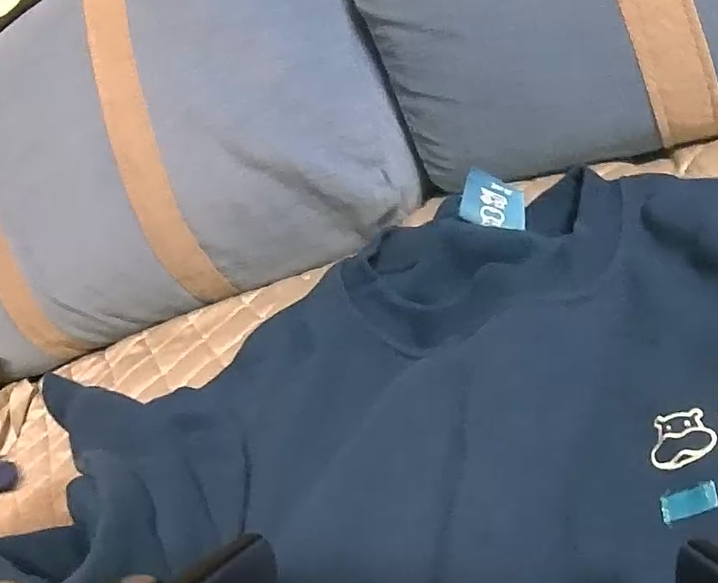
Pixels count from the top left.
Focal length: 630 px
Checking the light blue label located at 494,200 against the dark blue sweatshirt located at 526,369, the one with less depth is the dark blue sweatshirt.
In this photo, of the surface at 187,187 and the surface at 660,180, the one closer to the camera is the surface at 660,180.
The camera is separated from the surface at 50,247 by 51.2 centimeters.
As the crow flies, the surface at 103,270 to the light blue label located at 494,200 is 33.5 centimeters.
